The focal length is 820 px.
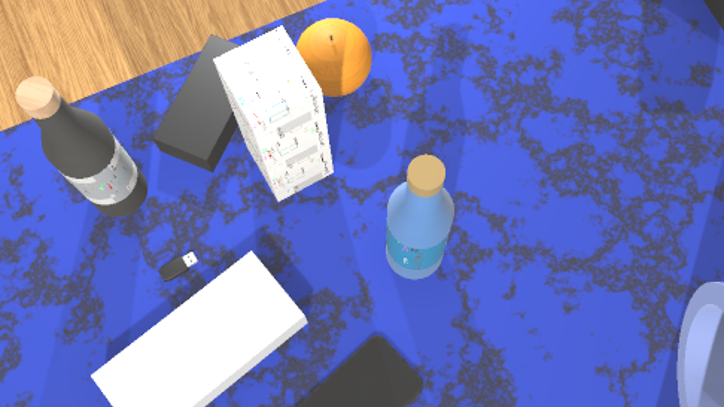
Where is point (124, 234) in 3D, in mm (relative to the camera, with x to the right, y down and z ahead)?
(-251, 33, 877)

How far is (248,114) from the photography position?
2.303 ft

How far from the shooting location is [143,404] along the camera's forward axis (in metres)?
0.779

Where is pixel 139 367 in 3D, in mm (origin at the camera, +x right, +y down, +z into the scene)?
(-213, 157, 790)

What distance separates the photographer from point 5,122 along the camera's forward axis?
1923 millimetres

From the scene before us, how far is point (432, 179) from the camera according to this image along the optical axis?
0.644 meters

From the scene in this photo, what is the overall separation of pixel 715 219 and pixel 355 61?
0.420 m

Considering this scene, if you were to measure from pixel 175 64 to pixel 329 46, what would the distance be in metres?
0.197

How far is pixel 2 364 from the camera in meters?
0.834

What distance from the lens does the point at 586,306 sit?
0.841 metres

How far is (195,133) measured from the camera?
87.5cm

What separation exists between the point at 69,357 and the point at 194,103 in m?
0.290

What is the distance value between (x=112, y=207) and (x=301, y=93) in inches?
10.70

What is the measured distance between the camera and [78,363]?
0.833 metres
